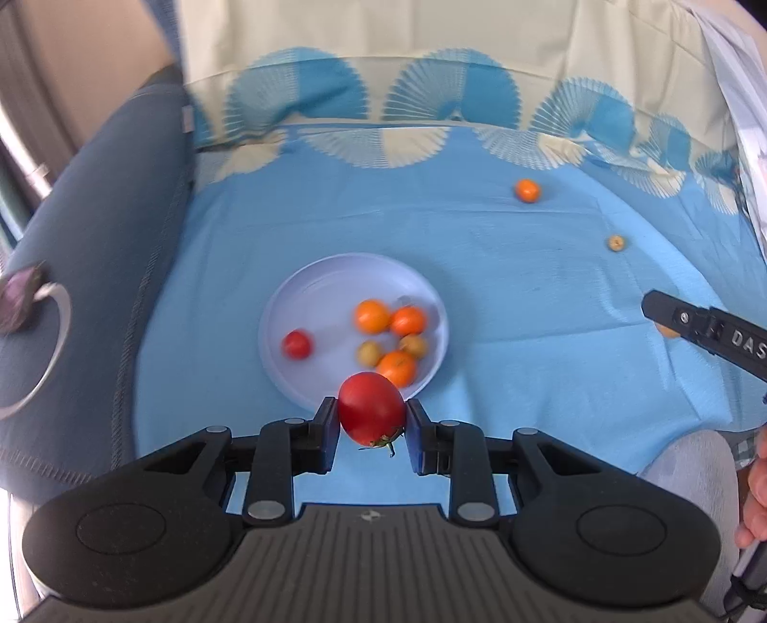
Question: If you swept your gaze across the photo from one side edge to the other, which edge, right or left, should you start from to reach the small yellow-brown fruit at pixel (615, 242) as late as possible?
A. right B. left
Answer: B

Question: Switching this landscape shot to portrait by rotating it 90 degrees to the left, is the small yellow-brown fruit at pixel (615, 242) below or above the small red tomato at pixel (297, 344)?
A. below B. above
Answer: B

